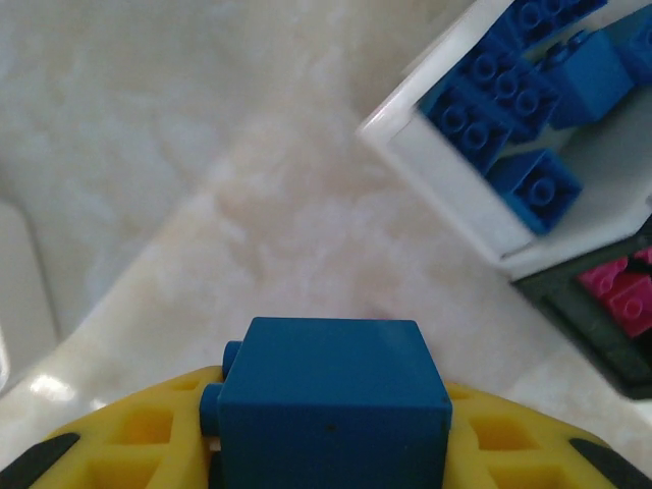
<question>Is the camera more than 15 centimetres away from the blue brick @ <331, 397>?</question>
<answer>No</answer>
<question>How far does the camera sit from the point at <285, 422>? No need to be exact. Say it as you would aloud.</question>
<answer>Seven centimetres</answer>
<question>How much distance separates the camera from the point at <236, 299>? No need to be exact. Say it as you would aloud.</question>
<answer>Twenty-two centimetres</answer>
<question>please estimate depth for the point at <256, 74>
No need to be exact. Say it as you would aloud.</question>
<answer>Twenty-one centimetres</answer>
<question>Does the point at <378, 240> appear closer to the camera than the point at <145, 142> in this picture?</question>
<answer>No</answer>
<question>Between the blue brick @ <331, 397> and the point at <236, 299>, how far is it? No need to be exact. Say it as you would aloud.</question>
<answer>Sixteen centimetres</answer>
